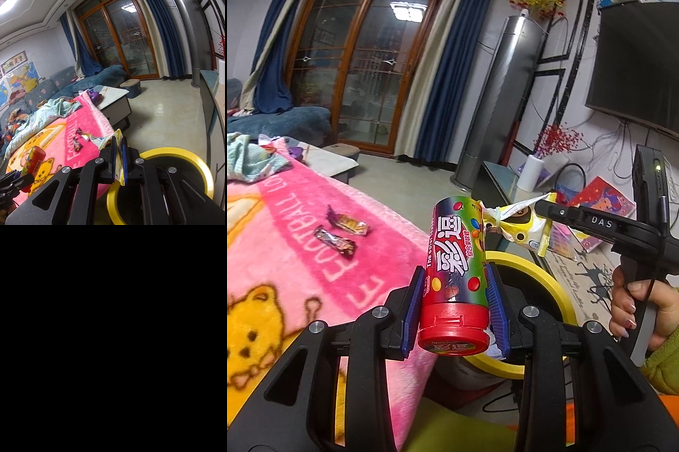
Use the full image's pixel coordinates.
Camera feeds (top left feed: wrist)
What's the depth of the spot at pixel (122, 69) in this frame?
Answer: Looks like 2.3 meters.
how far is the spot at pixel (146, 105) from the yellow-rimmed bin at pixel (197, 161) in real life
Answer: The distance is about 1.3 meters.
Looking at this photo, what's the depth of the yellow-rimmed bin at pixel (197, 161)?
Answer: About 0.2 meters from the camera.
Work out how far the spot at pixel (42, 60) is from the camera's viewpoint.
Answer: That's 2.4 meters.
